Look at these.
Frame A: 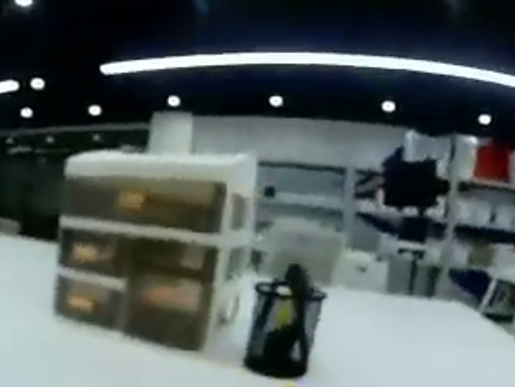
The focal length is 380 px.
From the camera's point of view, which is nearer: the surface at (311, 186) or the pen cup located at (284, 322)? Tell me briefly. Going with the pen cup located at (284, 322).
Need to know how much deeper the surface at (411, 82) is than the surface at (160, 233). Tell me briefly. My estimate is 3.79 metres.
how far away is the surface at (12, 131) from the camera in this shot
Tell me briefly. That's 5.20 metres.
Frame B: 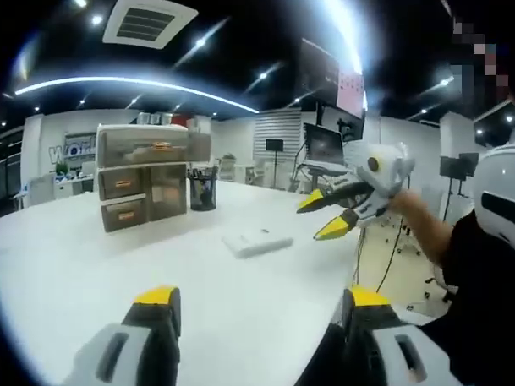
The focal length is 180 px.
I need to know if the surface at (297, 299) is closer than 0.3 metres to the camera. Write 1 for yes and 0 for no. 1
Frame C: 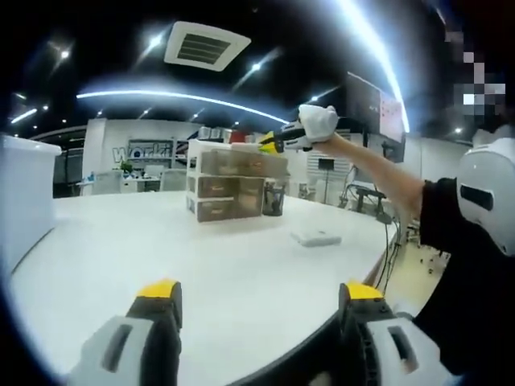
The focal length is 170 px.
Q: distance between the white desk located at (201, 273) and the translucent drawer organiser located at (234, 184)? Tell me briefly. Straight line: 0.31 metres.
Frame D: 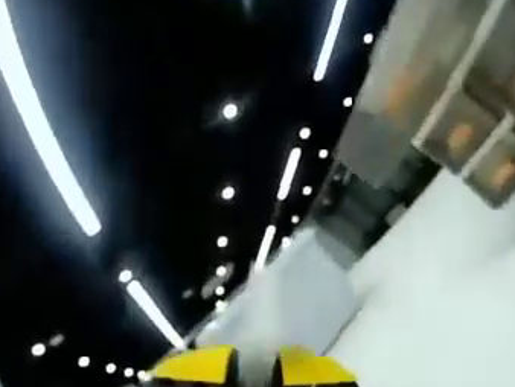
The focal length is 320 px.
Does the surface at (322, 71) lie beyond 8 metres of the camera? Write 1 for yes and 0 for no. 0
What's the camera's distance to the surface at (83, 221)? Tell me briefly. Roughly 2.45 metres.
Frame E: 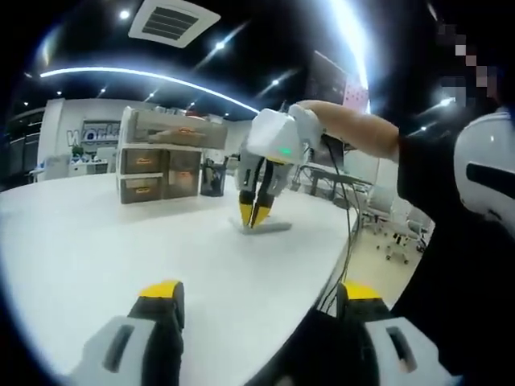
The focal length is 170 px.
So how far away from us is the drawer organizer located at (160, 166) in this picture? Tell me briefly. Maybe 0.36 metres.
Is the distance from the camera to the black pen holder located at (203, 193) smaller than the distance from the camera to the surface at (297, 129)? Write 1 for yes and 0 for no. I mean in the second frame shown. 1
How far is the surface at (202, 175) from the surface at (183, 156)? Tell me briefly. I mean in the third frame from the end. 4.78 metres or so.
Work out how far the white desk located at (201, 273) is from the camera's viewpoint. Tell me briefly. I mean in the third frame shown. 0.24 metres.
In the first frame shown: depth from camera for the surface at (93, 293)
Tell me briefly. About 0.45 metres.
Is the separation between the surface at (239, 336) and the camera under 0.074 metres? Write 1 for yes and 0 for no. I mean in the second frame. 0
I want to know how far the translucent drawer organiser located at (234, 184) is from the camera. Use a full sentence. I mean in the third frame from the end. The translucent drawer organiser located at (234, 184) sits about 0.51 metres away.
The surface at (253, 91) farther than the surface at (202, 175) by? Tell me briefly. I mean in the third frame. Estimated 2.59 metres.
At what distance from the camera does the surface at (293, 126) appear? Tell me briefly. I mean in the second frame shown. The depth is 4.59 metres.
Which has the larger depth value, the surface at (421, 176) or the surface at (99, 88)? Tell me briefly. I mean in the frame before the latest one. The surface at (421, 176) is the farther one.
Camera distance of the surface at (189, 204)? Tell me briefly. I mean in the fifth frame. That's 0.41 metres.
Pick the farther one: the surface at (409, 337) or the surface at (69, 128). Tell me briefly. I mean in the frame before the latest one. It would be the surface at (69, 128).
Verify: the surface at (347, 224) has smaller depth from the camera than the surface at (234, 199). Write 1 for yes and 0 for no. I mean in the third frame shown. 0
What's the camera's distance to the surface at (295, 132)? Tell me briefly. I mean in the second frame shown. Somewhere near 4.60 metres.
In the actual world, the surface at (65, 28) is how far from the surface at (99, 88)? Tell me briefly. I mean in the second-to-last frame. It's about 0.61 metres.
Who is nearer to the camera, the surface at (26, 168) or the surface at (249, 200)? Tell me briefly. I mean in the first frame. The surface at (249, 200) is nearer the lens.
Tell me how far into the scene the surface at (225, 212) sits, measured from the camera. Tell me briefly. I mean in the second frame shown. The camera is 0.52 metres from the surface at (225, 212).
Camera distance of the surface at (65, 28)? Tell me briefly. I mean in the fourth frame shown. Around 1.69 metres.
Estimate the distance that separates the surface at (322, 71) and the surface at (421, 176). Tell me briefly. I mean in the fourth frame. Close to 2.56 metres.
